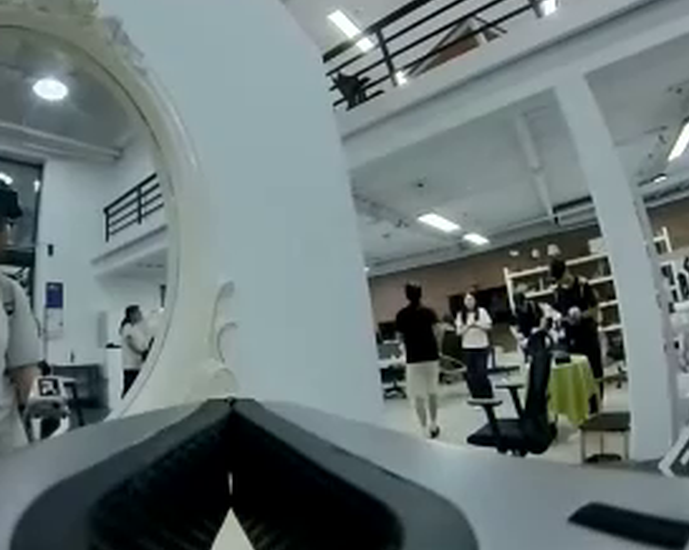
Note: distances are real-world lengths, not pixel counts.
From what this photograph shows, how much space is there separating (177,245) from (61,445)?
1.645 ft

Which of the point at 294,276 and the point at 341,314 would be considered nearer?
the point at 294,276

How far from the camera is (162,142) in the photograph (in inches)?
20.02

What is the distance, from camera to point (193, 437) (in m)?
0.091

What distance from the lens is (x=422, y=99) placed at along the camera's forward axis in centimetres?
271.5

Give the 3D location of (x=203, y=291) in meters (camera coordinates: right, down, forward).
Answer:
(-0.200, 0.028, 0.525)

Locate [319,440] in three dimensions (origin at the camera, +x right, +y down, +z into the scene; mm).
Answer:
(-5, 40, 92)

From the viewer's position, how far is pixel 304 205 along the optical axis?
871 mm

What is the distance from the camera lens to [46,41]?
356mm

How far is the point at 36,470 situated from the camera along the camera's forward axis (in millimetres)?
59

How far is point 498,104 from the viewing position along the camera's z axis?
8.462 ft

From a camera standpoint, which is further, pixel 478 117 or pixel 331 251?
pixel 478 117

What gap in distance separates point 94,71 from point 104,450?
57.8 centimetres

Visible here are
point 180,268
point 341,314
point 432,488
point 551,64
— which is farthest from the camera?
point 551,64

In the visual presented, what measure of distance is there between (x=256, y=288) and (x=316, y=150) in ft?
1.733

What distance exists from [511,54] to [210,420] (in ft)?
10.063

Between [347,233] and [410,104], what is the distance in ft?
6.828

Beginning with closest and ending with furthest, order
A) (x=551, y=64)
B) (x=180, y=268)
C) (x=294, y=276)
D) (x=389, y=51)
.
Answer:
(x=180, y=268) → (x=294, y=276) → (x=551, y=64) → (x=389, y=51)

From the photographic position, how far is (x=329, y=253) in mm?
947

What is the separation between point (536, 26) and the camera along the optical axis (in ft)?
7.726

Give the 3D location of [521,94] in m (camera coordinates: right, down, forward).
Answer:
(1.294, -1.193, 2.510)

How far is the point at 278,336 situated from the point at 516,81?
2700 millimetres
